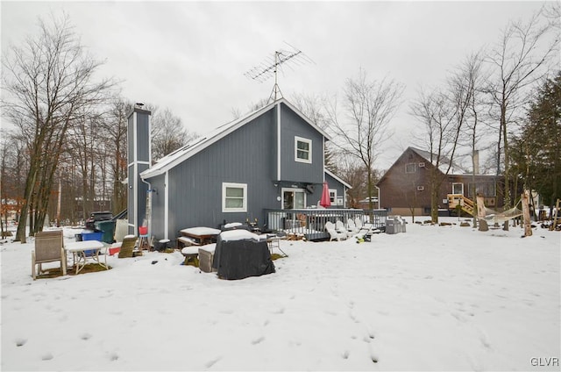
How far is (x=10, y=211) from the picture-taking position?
56.0 feet

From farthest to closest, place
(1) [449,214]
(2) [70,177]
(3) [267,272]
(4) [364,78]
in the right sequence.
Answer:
(1) [449,214]
(2) [70,177]
(4) [364,78]
(3) [267,272]

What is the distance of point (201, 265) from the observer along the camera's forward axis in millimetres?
5879

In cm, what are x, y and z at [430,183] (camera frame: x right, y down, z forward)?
(1323, -19, 2208)

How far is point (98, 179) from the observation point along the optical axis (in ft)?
80.6

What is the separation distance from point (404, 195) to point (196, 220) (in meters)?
24.8

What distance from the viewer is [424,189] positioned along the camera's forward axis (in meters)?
26.3

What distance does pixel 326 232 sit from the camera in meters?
10.7

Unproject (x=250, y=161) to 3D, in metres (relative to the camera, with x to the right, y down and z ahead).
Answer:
(-1.34, -1.07, 11.12)

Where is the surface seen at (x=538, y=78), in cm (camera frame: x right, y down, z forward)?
(1236, -514, 1202)

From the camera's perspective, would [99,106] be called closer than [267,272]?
No

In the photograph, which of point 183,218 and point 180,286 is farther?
point 183,218

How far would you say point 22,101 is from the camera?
11.9m

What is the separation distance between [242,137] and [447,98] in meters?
14.2

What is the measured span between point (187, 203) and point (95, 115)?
7582 millimetres

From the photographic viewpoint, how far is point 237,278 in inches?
205

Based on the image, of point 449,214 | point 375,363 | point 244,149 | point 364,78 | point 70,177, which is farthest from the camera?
point 449,214

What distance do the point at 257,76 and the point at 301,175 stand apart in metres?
5.98

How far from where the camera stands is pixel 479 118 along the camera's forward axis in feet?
47.3

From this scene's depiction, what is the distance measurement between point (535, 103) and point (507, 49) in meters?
4.19

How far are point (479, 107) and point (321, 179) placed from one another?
10.1m

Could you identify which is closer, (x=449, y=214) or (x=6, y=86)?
(x=6, y=86)

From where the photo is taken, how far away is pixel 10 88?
38.0 feet
